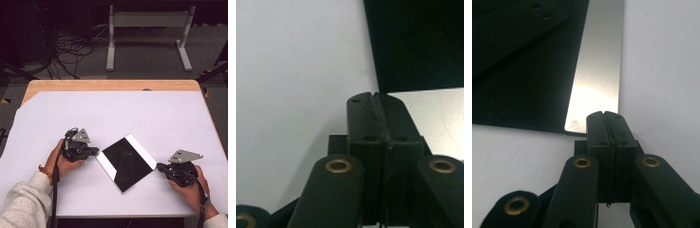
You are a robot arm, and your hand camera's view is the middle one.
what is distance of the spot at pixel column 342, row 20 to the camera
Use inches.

5.4

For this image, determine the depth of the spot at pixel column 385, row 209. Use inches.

3.2

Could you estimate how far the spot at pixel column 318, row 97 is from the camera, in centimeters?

11.8

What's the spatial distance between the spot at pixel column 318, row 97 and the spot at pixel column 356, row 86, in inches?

0.6

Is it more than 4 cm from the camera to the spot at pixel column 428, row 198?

yes

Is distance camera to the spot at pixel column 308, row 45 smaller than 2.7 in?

no

